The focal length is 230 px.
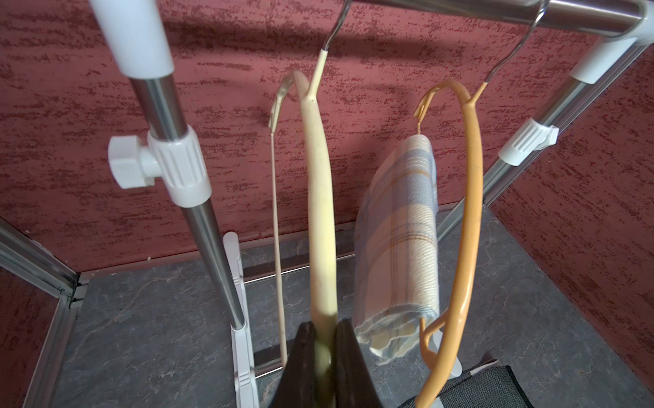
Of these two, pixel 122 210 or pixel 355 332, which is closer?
pixel 355 332

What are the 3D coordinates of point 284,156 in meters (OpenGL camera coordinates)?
(-0.076, 0.081, -0.434)

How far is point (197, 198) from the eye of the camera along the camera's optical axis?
163mm

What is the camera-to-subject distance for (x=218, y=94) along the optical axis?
1.044 ft

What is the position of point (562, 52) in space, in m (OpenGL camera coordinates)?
(0.489, 0.289, -0.470)

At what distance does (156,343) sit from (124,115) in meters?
0.363

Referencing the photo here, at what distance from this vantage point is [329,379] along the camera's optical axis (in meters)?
0.080

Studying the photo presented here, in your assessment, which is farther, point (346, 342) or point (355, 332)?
point (355, 332)

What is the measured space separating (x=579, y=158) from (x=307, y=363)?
0.895 m

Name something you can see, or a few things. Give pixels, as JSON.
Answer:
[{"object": "orange hanger", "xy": [469, 212]}, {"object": "pale plaid scarf", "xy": [399, 230]}, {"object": "bare cream hanger", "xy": [319, 212]}]

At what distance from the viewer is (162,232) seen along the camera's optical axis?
0.474m

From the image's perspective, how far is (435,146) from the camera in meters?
0.559

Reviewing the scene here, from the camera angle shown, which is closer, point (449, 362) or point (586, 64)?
point (449, 362)

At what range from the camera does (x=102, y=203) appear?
382 millimetres

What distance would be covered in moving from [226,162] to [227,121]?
7.6cm

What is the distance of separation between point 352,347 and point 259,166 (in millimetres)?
395

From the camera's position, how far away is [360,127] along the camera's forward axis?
1.446ft

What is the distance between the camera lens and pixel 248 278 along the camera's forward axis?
1.669 ft
